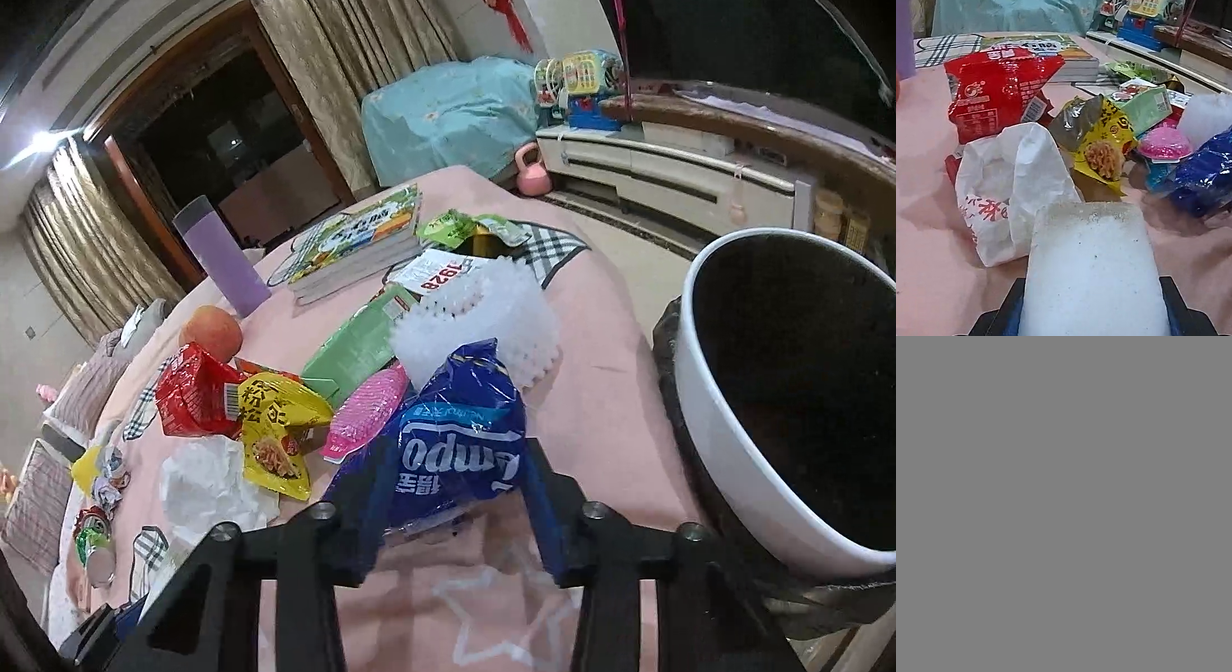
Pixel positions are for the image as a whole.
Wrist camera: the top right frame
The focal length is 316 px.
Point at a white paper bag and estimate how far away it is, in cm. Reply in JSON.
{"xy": [1014, 186], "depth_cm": 15.0}
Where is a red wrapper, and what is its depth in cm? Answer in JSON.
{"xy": [999, 93], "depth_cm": 17.9}
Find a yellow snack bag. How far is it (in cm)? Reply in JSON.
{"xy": [1100, 140], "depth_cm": 21.5}
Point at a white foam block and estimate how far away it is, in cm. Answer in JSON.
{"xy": [1090, 278], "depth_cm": 10.9}
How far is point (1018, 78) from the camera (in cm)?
18.4
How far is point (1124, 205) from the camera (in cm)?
14.3
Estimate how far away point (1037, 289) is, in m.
0.106
